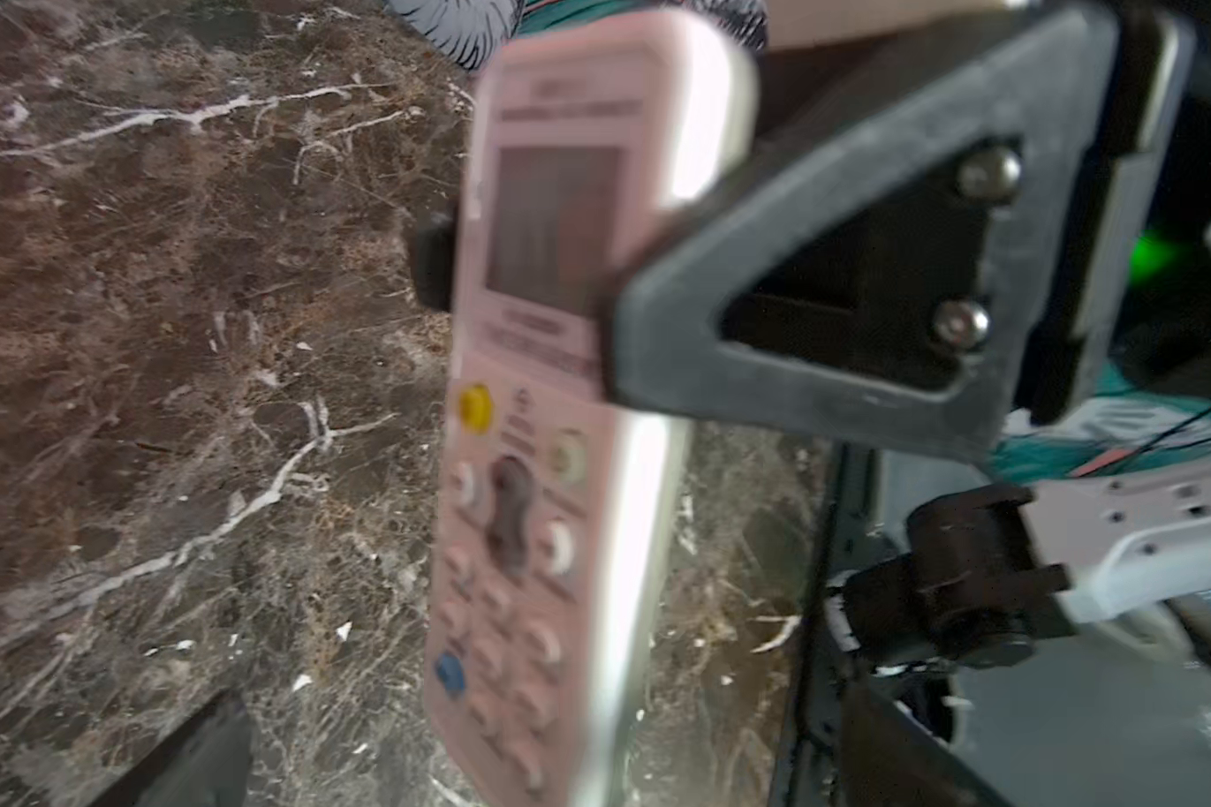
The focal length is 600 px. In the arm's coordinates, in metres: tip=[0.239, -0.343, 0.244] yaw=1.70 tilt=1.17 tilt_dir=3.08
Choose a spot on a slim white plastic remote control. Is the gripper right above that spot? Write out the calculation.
Slim white plastic remote control: pixel (537, 530)
Where the gripper would land: (535, 724)
Gap right in the picture ≈ -0.008 m
Gap up in the picture ≈ 0.021 m
Picture right, in the arm's axes = (cos(yaw), sin(yaw)) = (cos(1.70), sin(1.70)) = (-0.129, 0.992)
Picture up, in the arm's axes = (-sin(yaw), cos(yaw)) = (-0.992, -0.129)
Move = gap right × picture right + gap up × picture up = -0.008 × (-0.129, 0.992) + 0.021 × (-0.992, -0.129) = (-0.020, -0.011) m
New position = tip + move = (0.239, -0.343) + (-0.020, -0.011) = (0.219, -0.354) m
Distance to move = √((-0.020)² + (-0.011)²) = 0.023 m
Lined up (within 0.02 m)? 0.023 ≥ 0.02, so no
